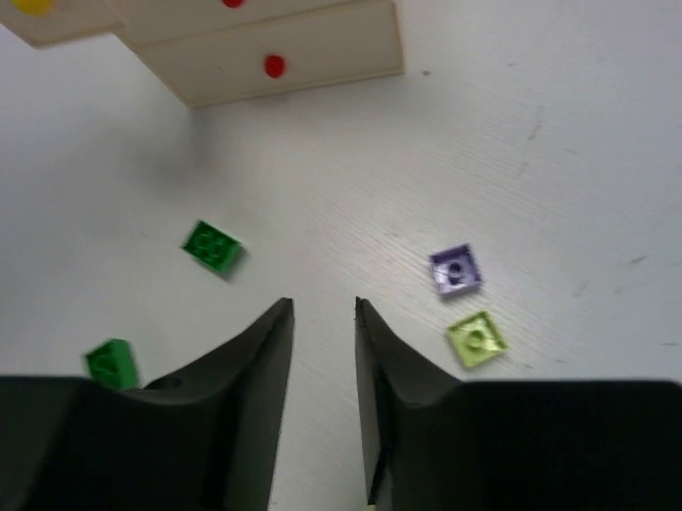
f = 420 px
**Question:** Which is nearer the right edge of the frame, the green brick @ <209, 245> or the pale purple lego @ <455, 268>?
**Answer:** the pale purple lego

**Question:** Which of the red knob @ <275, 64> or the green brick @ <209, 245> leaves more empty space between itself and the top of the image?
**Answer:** the green brick

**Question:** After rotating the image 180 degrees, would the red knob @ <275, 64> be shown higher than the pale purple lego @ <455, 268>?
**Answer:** no

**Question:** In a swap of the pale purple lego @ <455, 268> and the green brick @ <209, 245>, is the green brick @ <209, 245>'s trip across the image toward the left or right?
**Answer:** right

